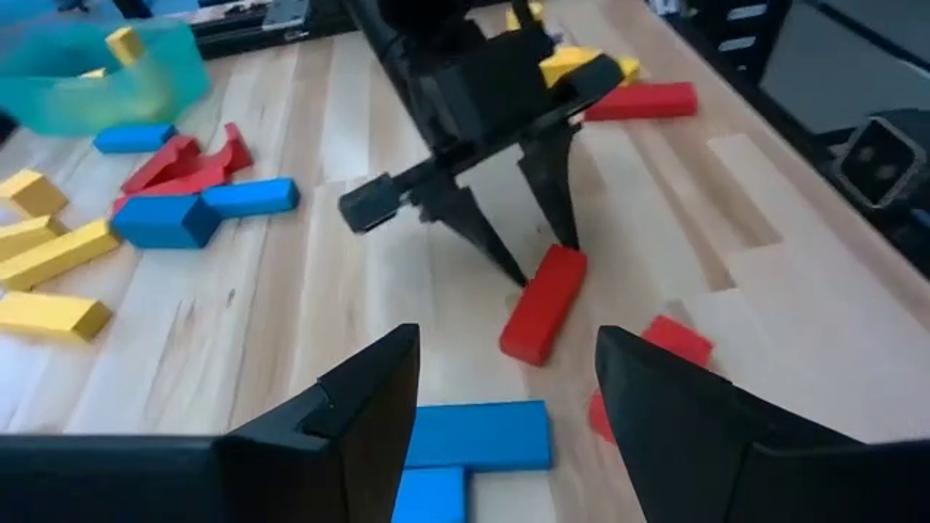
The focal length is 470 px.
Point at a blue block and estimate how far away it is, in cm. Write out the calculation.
Location: (483, 436)
Endpoints: (477, 404), (479, 471)
Apparent span = √((479 - 477)² + (471 - 404)²) = 67 px
Actual span ≈ 3.0 cm
Depth = focal length × actual span / apparent span = 470 × 3.0 / 67 = 21.0 cm
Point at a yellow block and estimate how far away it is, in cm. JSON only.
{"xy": [66, 318], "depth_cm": 30.3}
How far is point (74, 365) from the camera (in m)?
0.30
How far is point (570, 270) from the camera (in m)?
0.28
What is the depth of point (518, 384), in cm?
25.1
